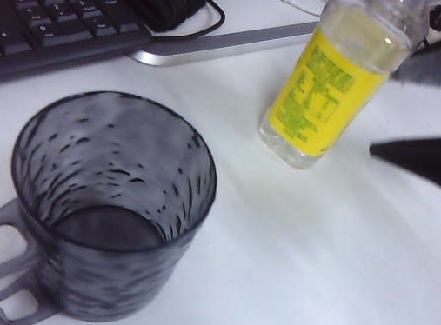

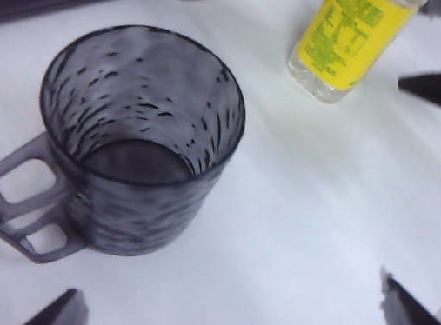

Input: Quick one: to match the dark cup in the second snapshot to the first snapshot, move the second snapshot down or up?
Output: down
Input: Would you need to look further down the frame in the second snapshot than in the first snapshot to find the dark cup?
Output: no
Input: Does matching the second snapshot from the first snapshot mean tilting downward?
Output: yes
